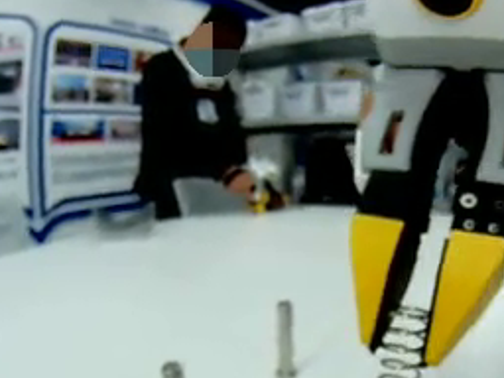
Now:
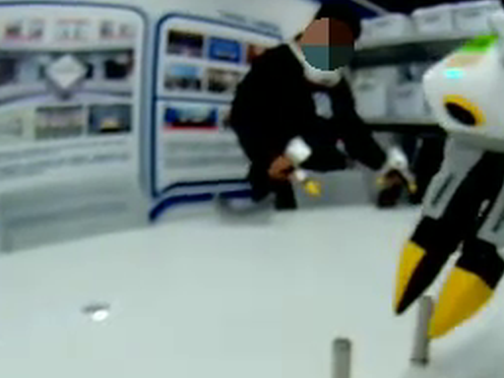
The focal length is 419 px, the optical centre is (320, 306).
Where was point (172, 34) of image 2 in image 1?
[60, 44]
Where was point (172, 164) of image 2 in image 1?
[59, 180]
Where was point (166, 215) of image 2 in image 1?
[54, 234]
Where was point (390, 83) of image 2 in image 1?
[279, 85]
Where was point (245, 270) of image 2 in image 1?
[115, 287]
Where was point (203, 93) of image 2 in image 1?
[90, 104]
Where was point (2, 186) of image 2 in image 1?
out of view
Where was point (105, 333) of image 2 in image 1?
out of view
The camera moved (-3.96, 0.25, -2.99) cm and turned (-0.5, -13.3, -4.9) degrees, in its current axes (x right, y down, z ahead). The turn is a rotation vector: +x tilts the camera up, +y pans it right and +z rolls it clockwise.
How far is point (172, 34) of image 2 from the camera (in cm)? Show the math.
Match in image 1: (60, 44)
Lens distortion: too large to triangulate
Depth by eye ≈ 187.3 cm
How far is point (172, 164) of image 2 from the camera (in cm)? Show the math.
Match in image 1: (59, 180)
Lens distortion: too large to triangulate
Depth by eye ≈ 213.2 cm
